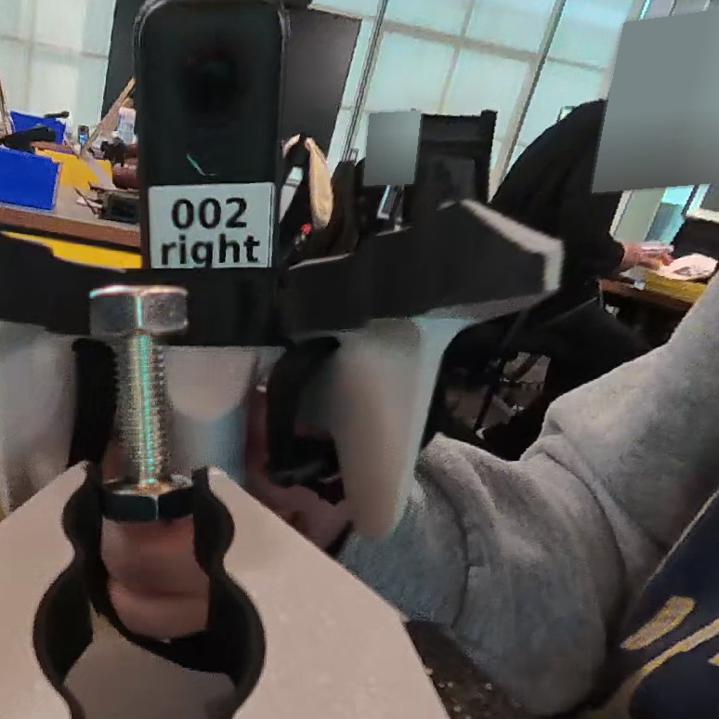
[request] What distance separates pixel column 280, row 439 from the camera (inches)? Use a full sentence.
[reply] In this image, the depth of pixel column 280, row 439 is roughly 7.5 in.
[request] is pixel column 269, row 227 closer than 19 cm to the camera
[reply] No
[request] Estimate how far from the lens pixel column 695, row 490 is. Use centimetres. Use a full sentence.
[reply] Pixel column 695, row 490 has a depth from the camera of 35.6 cm.
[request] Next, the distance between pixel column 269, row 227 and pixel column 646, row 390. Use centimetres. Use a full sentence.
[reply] Pixel column 269, row 227 and pixel column 646, row 390 sit about 20.0 cm from each other.
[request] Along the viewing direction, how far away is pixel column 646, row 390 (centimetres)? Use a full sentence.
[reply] From the lens, pixel column 646, row 390 is about 37.6 cm away.
